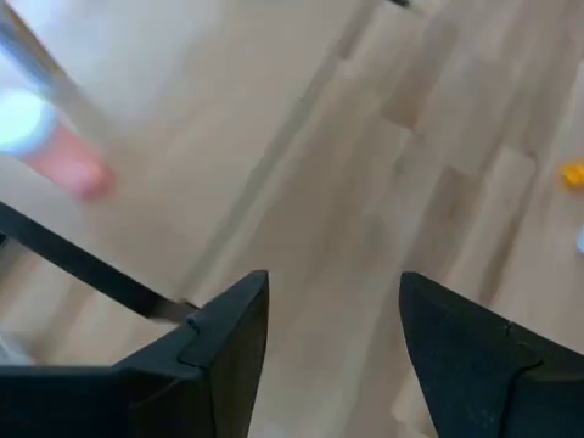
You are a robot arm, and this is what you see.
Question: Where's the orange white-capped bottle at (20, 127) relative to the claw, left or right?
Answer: Left

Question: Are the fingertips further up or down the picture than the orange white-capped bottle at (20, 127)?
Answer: Down

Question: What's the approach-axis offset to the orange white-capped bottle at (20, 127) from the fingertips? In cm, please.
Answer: Approximately 5.9 centimetres

